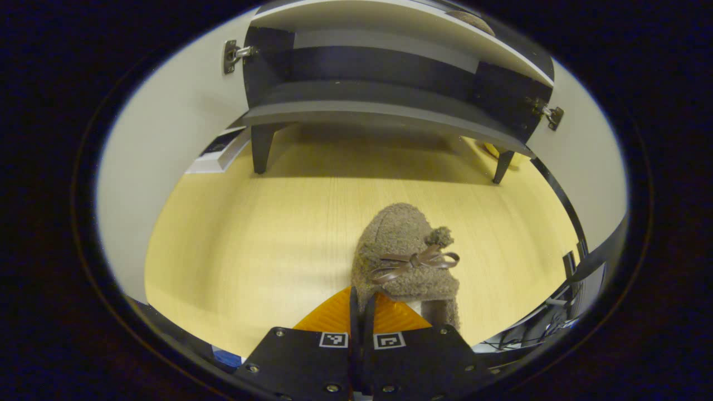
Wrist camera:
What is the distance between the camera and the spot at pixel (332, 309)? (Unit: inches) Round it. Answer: 4
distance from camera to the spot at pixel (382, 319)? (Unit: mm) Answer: 78
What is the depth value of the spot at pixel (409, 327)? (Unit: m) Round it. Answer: 0.07
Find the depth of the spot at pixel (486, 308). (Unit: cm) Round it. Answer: 14
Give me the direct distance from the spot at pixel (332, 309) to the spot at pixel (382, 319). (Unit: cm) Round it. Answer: 3
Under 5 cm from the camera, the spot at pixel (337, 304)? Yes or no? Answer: no
